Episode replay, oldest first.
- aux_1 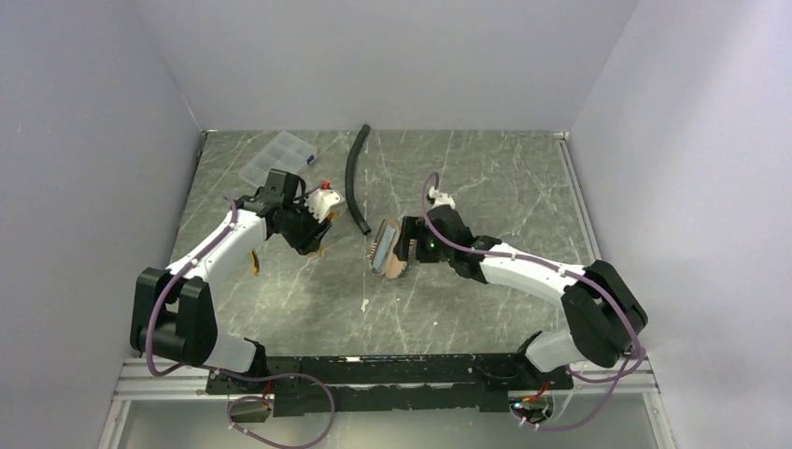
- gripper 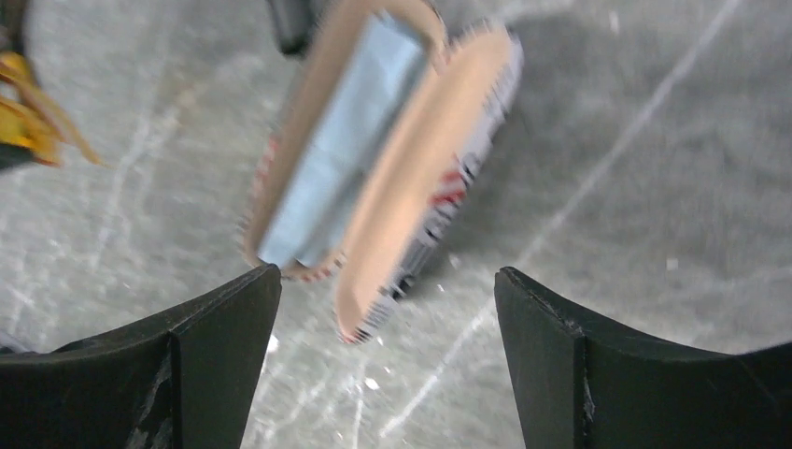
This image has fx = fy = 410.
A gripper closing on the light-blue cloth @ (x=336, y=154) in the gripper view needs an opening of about 3.6 cm.
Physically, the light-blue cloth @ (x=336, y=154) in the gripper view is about 13.4 cm in length.
